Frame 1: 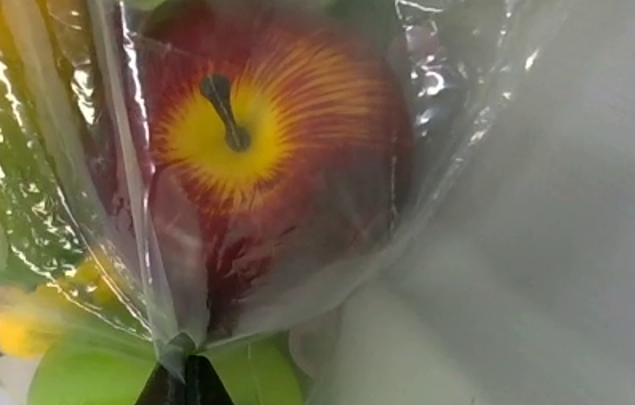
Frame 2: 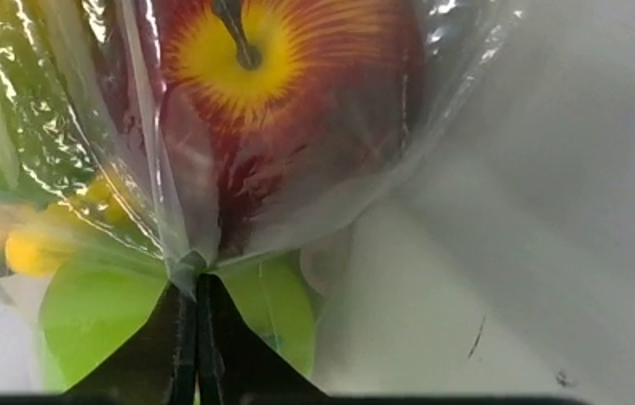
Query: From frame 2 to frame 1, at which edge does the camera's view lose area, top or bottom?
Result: bottom
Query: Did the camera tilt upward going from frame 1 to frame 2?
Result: no
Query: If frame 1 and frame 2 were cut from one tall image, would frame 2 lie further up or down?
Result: down
